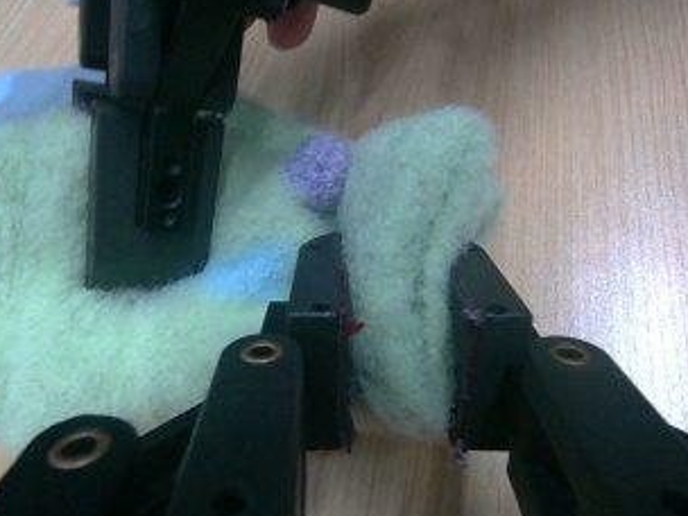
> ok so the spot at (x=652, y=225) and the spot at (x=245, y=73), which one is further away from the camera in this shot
The spot at (x=245, y=73).
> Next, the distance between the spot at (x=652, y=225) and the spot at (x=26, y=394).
0.139 m.
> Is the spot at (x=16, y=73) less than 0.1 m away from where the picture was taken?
No.
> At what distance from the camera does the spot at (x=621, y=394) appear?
0.061 m.
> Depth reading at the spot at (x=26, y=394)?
0.081 m.
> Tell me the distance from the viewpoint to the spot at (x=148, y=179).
0.082 m.
